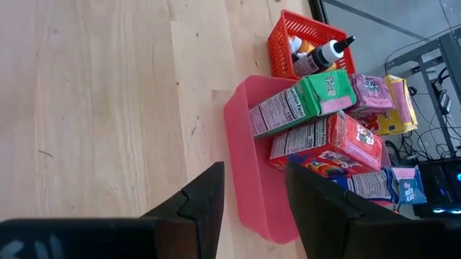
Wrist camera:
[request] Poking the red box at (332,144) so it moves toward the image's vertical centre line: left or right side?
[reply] Right.
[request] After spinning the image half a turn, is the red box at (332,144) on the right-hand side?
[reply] No.
